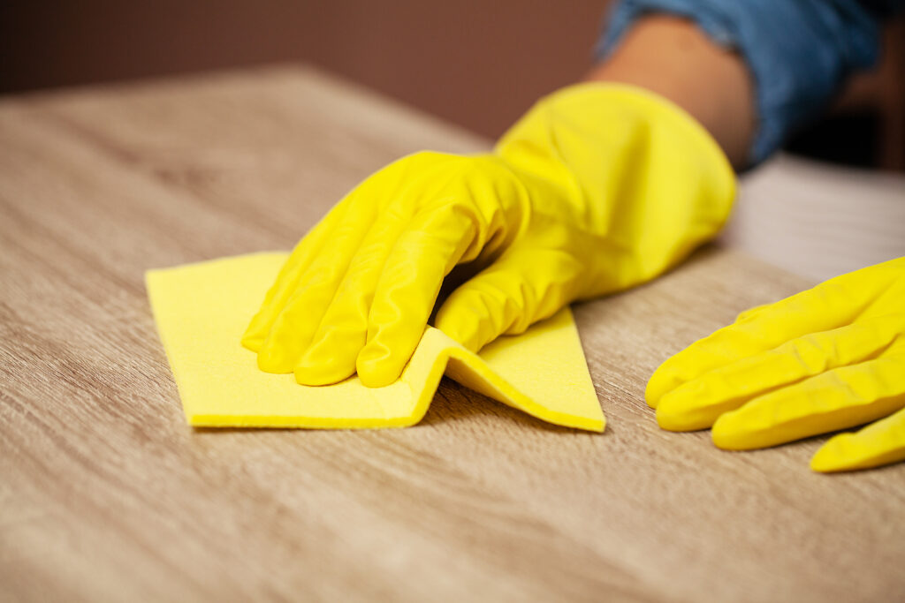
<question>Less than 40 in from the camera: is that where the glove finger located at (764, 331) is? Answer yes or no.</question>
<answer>Yes.</answer>
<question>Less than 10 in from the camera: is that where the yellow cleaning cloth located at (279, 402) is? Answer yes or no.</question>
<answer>No.</answer>
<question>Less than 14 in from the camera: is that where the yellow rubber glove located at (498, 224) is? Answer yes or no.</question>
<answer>No.</answer>
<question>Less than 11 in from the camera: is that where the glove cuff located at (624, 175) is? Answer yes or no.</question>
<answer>No.</answer>
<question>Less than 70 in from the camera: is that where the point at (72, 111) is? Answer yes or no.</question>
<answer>Yes.</answer>
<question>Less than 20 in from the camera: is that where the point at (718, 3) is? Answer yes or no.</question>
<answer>No.</answer>
